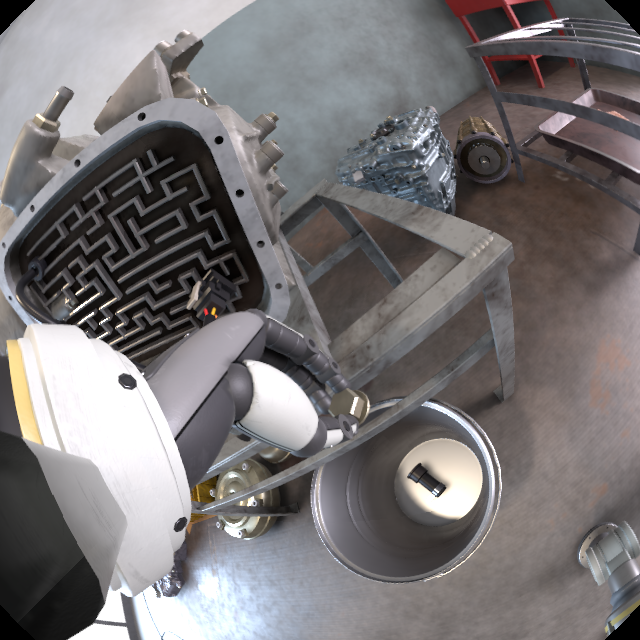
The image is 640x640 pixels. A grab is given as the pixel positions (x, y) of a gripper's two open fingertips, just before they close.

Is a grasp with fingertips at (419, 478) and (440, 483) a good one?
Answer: No

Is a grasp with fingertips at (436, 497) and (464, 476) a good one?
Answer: No

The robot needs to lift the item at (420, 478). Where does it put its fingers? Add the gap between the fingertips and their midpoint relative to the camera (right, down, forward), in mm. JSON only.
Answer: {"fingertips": [[422, 488], [437, 472]], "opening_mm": 50, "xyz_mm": [237, 346, 446]}

